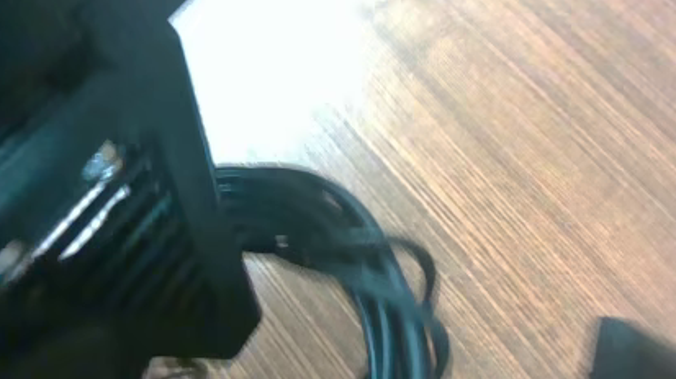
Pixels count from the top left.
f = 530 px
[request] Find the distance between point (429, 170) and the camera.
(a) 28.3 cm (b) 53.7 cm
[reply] a
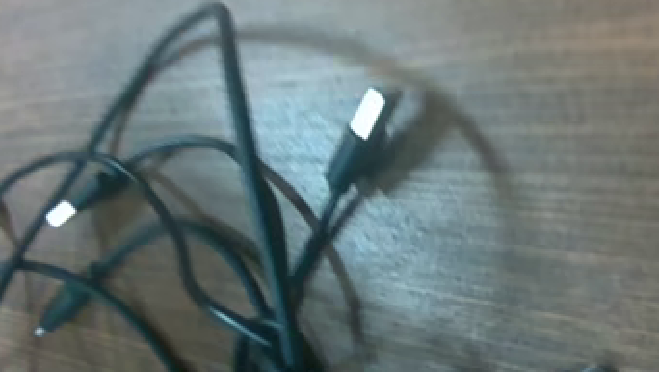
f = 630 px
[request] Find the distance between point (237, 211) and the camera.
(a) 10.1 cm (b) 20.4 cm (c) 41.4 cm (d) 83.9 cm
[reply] b
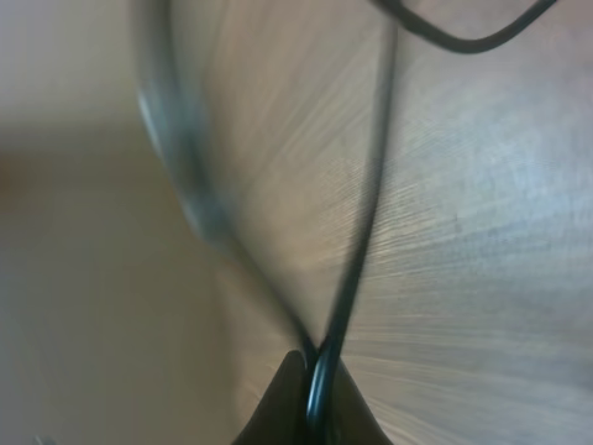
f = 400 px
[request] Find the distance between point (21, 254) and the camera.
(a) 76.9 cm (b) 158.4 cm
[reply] a
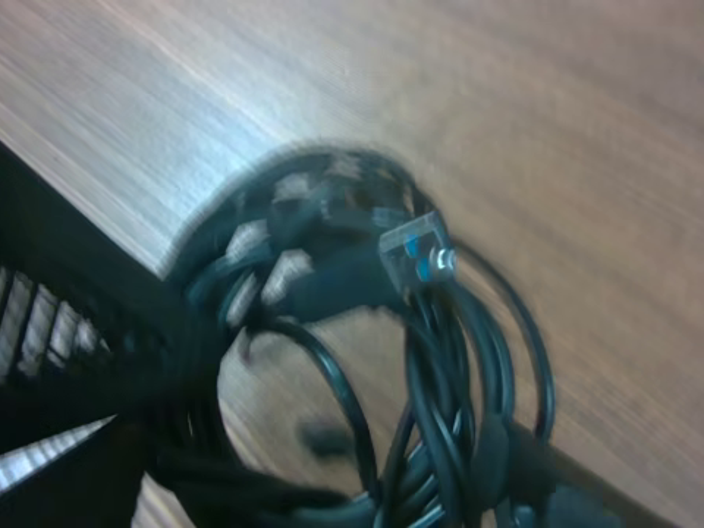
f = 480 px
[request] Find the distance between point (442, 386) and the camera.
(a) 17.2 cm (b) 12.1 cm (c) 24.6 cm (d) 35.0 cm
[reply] b
